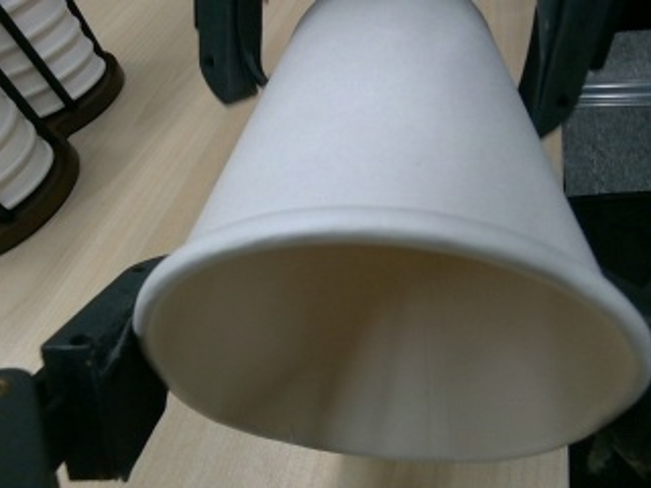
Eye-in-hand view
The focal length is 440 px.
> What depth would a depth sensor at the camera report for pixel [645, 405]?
0.059 meters
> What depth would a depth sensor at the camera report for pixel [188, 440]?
0.153 meters
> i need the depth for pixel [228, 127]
0.262 meters
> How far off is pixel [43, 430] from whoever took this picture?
0.050 meters
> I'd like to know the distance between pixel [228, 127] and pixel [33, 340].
0.151 meters
